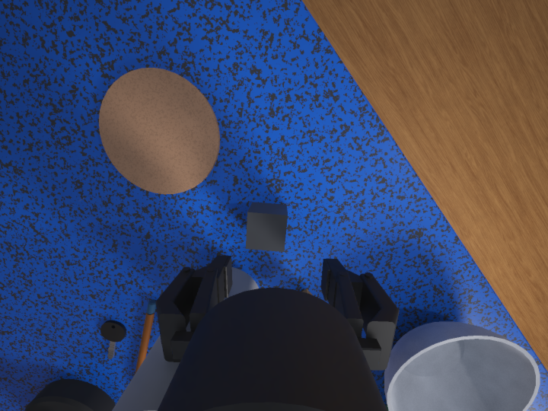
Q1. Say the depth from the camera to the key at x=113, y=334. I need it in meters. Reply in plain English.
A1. The key at x=113, y=334 sits 0.216 metres from the camera.

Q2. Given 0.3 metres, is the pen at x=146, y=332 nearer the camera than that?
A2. yes

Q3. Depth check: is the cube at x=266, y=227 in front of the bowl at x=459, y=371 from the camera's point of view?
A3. yes

